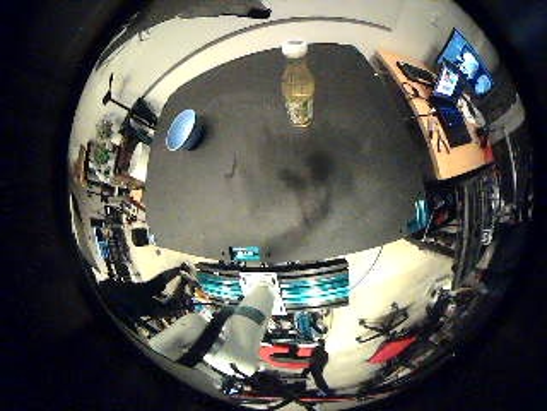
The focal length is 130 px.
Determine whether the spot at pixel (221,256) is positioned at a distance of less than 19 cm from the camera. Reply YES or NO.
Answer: NO.
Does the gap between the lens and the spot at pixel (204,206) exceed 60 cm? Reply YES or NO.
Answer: NO.
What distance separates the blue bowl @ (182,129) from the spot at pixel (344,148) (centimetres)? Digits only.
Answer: 58.6
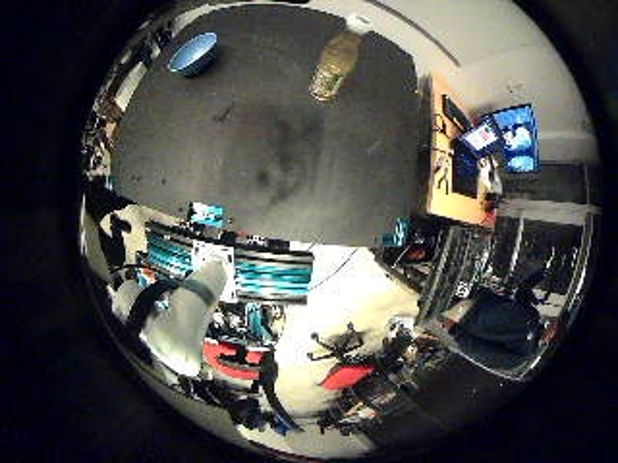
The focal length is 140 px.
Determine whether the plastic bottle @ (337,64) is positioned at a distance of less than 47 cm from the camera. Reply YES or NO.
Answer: YES.
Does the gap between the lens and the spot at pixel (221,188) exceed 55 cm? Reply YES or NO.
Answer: NO.
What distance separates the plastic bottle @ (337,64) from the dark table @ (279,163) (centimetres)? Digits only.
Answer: 23.6
